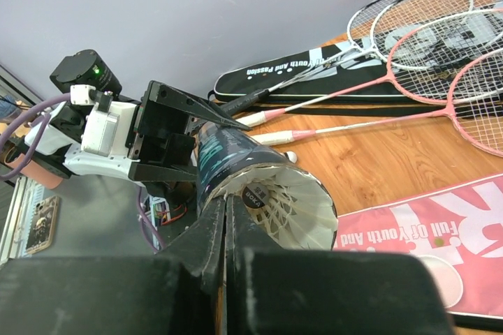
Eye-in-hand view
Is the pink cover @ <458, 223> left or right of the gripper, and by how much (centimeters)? It's 32.4 centimeters right.
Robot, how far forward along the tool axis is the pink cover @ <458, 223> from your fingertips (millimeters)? Close to 119 millimeters.
